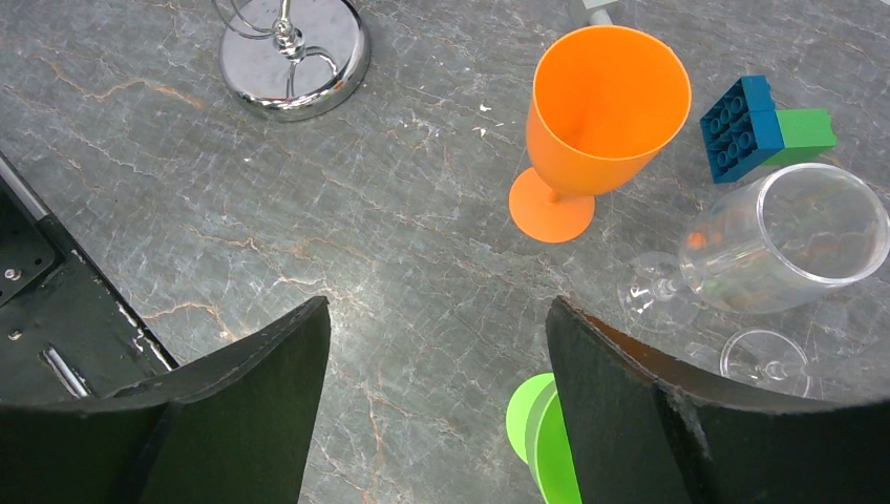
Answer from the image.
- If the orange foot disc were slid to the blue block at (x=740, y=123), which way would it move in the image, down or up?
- Up.
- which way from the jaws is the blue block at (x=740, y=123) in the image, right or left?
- Right.
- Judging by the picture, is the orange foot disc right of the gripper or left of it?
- Right.
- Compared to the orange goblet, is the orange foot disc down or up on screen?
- Down.
